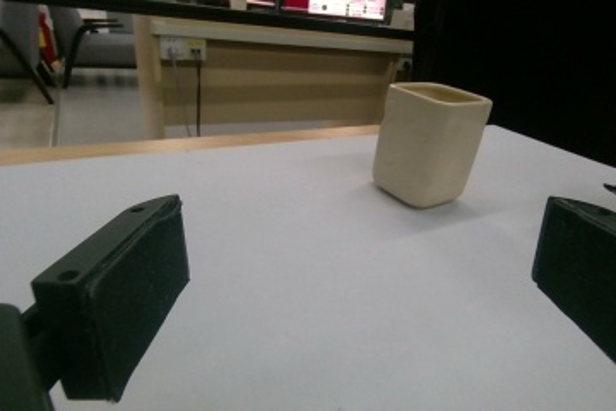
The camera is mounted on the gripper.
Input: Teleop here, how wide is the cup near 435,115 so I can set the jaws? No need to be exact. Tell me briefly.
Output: Around 0.09 m across.
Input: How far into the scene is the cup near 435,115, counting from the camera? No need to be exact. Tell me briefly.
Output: Somewhere near 0.32 m.
